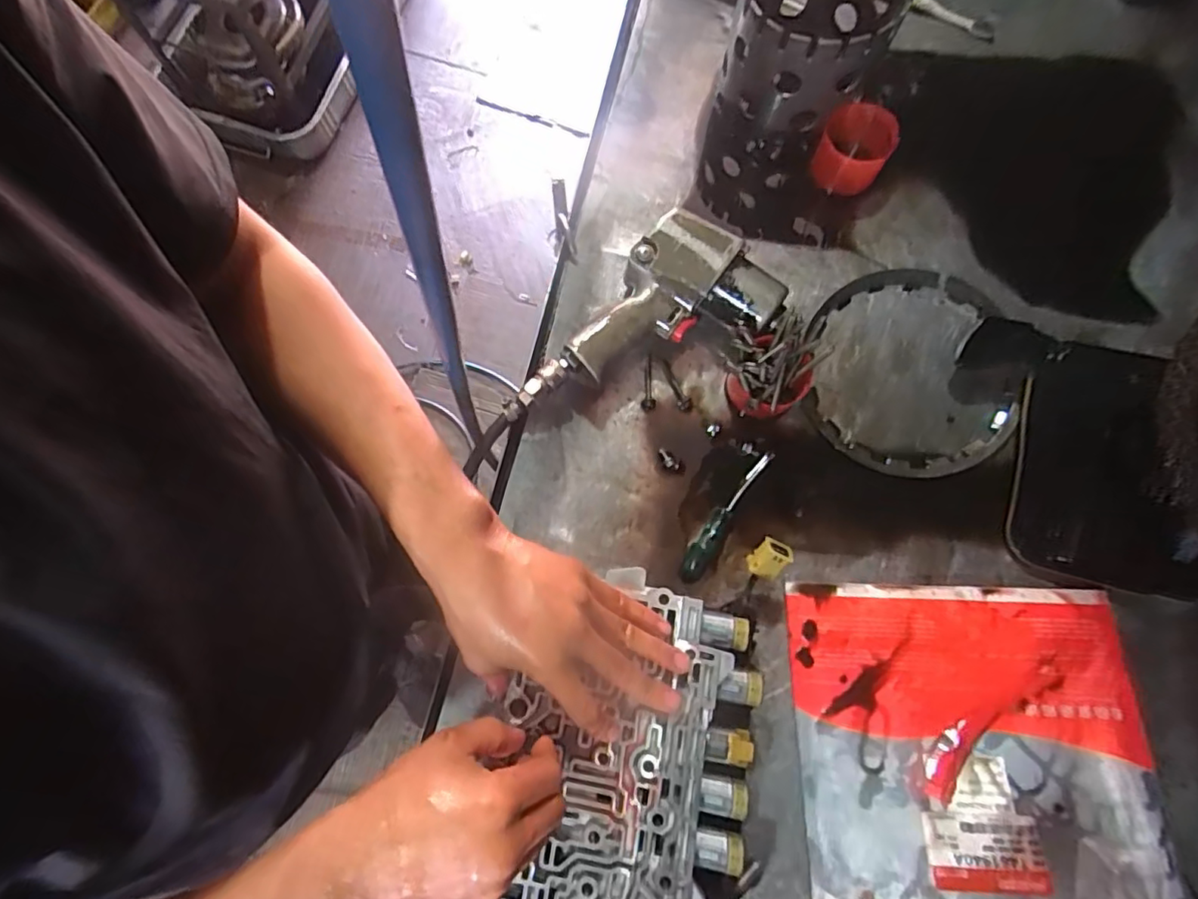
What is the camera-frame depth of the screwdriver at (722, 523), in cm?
51.7
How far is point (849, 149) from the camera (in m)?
0.546
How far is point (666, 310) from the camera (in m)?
0.494
